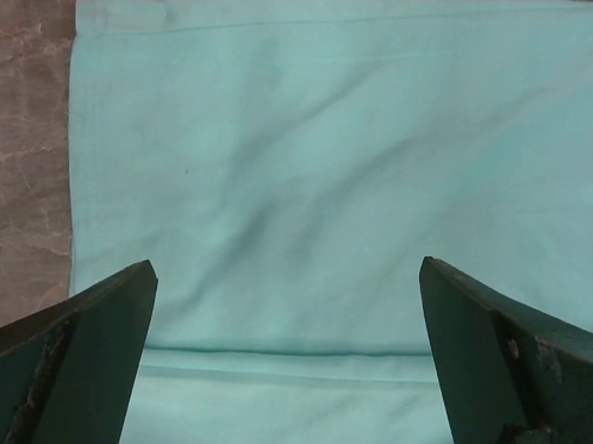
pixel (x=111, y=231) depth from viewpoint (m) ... 0.272
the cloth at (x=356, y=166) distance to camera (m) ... 0.281
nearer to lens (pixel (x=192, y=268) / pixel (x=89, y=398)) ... pixel (x=89, y=398)
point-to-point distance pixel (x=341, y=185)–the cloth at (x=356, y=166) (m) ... 0.015
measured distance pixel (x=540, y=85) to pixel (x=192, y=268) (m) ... 0.238
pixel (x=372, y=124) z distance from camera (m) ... 0.282
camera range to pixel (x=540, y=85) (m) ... 0.284
